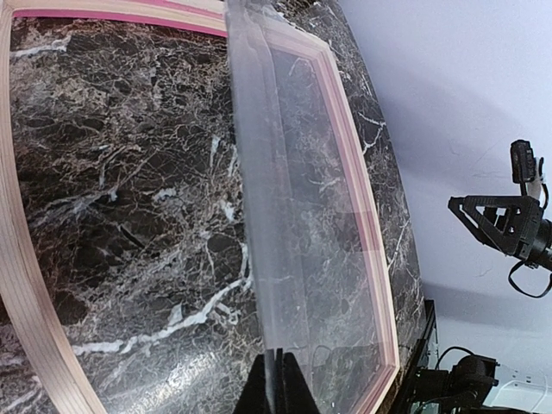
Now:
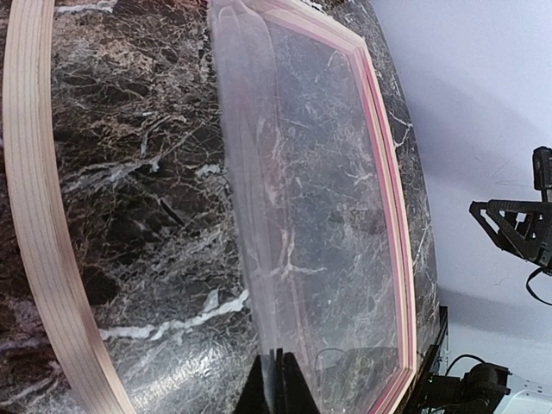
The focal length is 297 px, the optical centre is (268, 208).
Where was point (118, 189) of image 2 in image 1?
[81, 220]
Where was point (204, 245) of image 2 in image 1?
[165, 264]
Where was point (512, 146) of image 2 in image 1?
[489, 138]
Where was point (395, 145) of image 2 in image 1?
[365, 146]
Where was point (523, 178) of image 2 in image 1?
[502, 170]
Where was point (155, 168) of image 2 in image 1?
[114, 197]
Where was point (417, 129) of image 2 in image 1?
[392, 127]
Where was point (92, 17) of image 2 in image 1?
[48, 58]
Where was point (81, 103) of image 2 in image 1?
[42, 144]
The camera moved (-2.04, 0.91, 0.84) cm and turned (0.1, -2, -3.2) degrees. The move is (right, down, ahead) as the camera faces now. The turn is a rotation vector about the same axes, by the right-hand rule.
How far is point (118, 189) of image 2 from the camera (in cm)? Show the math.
Same point in image 1: (81, 220)
Lens distortion: too large to triangulate
Depth ≈ 11.6 cm
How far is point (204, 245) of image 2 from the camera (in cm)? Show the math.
Same point in image 1: (165, 264)
Lens distortion: too large to triangulate
Depth ≈ 14.6 cm
